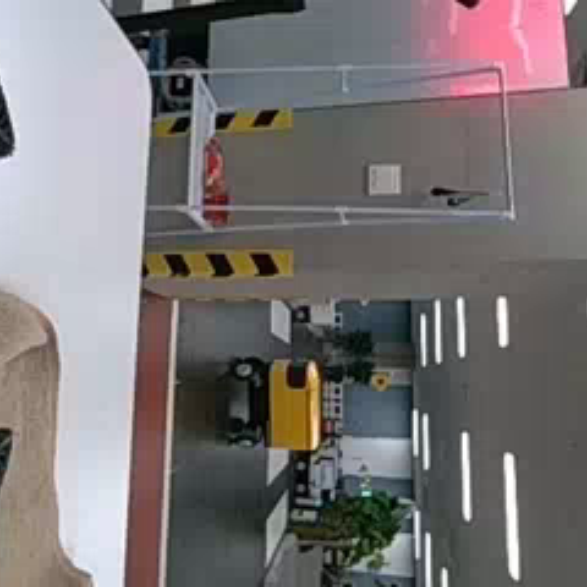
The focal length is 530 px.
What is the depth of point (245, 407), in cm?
485.6
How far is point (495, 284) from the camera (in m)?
2.328
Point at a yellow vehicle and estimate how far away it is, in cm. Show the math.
Location: (294, 409)
Endpoints: (273, 445), (277, 359)
Size in the image = √((277 - 273)² + (445 - 359)²) = 86 px
True size ≈ 72.5 cm
Depth = focal length · true size / size in the image = 530 · 72.5 / 86 = 446.8 cm
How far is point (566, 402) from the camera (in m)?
4.283
